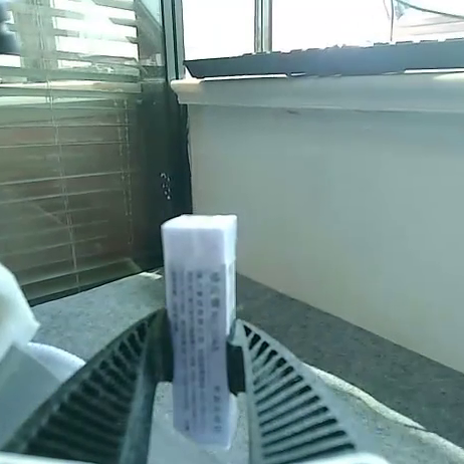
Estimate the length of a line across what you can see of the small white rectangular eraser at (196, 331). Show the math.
Physical span ≈ 1.6 cm
Edges: (171, 331), (231, 331)
Apparent span = 231 - 171 = 60 px
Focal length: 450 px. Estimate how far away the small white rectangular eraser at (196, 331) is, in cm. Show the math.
Depth = focal length * physical span / apparent span = 450 * 1.6 / 60 = 12.0 cm
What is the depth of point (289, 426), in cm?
8.5
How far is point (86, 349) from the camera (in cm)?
47.8
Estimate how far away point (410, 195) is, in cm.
41.2
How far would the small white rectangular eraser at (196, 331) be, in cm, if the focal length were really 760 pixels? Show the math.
Depth = focal length * physical span / apparent span = 760 * 1.6 / 60 = 20.3 cm
